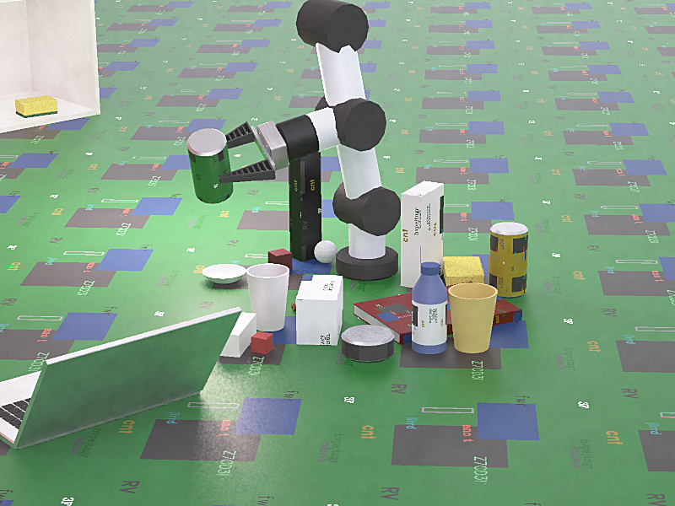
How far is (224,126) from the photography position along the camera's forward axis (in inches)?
158.83

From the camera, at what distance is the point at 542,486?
7.071ft

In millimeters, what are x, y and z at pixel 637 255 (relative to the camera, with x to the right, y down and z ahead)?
(565, 4, 3061)

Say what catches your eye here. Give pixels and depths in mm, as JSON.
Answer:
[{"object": "block", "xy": [280, 258], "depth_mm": 2973}]

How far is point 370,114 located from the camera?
108.53 inches

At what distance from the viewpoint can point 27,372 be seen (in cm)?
254.0

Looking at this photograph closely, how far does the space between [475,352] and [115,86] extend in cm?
213.7

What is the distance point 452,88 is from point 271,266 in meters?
1.801

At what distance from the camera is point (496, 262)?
2826mm

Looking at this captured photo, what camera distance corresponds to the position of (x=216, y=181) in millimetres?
2721

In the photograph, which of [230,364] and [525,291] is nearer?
[230,364]

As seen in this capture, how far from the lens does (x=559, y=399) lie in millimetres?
2425

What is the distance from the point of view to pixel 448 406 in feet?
7.881

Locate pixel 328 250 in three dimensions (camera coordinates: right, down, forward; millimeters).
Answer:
(-16, -5, 3005)

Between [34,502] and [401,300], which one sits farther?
[401,300]

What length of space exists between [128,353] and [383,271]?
2.619 feet

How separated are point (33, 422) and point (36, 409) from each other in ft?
0.103

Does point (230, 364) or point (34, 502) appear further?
point (230, 364)
